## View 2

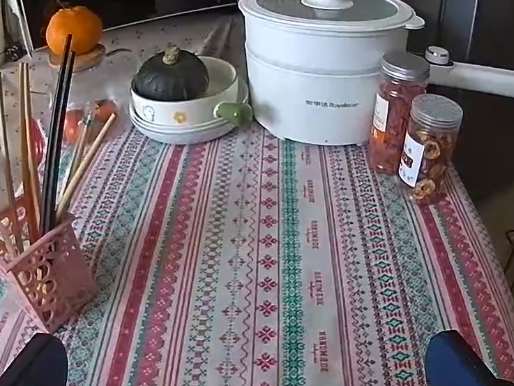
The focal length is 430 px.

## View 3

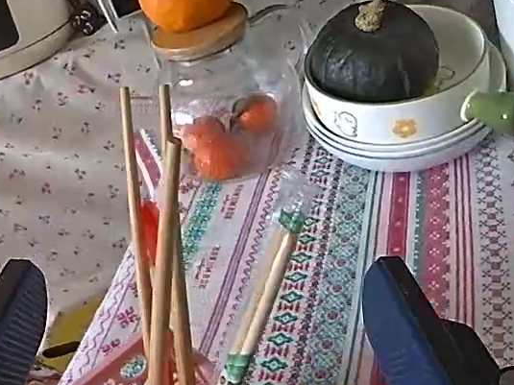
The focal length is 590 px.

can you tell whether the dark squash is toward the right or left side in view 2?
left
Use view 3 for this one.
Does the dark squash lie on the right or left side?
right
